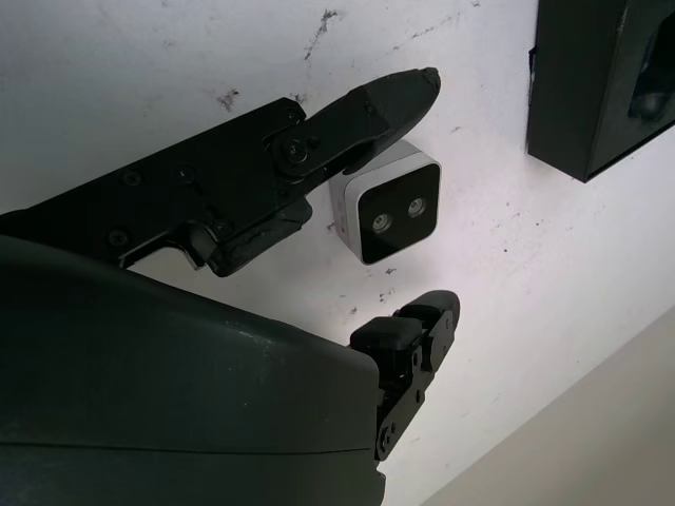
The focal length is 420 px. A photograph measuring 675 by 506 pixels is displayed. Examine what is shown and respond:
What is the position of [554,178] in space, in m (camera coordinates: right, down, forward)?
(0.128, -0.046, 0.253)

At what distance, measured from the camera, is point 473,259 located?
0.26m

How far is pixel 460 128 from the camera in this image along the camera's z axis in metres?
0.19

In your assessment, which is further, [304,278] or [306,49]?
[304,278]

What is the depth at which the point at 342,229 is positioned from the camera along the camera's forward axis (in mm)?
178

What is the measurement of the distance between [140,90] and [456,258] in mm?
186

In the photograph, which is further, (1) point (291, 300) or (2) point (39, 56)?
(1) point (291, 300)

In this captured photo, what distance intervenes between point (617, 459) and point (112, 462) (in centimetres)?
71.7

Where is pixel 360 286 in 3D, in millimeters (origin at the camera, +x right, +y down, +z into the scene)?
(7, 17, 215)

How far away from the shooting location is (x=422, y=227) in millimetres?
184

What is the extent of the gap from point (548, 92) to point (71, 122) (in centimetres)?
18.6

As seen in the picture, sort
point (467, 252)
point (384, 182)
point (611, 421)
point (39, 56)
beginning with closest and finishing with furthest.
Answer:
1. point (39, 56)
2. point (384, 182)
3. point (467, 252)
4. point (611, 421)

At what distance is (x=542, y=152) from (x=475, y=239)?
6.2cm

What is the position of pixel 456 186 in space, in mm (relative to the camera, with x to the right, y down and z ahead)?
(56, -35, 212)

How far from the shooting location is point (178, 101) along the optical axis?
0.13 meters

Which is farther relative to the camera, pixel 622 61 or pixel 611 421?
pixel 611 421

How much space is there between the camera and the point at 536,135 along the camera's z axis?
8.07 inches

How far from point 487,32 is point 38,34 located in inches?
6.10

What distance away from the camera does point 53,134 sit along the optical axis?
117mm

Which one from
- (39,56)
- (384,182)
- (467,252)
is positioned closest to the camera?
(39,56)

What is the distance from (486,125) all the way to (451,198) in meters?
0.04

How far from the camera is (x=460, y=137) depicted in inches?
7.70

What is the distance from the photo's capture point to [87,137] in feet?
0.40
